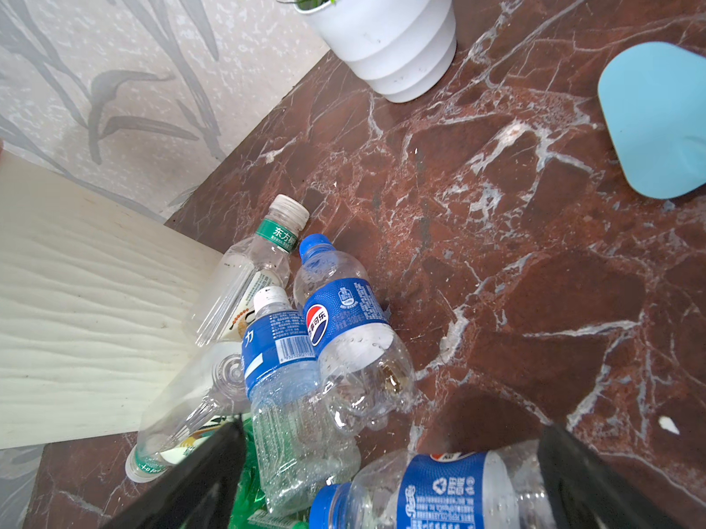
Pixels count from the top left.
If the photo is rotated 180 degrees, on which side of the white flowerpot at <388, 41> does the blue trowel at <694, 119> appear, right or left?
left
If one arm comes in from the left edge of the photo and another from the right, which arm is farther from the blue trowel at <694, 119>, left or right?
left
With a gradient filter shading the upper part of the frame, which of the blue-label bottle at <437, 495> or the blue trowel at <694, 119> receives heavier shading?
the blue trowel
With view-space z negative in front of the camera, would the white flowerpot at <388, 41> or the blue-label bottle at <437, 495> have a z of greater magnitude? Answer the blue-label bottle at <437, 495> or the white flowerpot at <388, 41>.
the white flowerpot
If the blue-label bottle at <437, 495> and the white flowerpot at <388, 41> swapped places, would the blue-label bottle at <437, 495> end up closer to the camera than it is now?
no
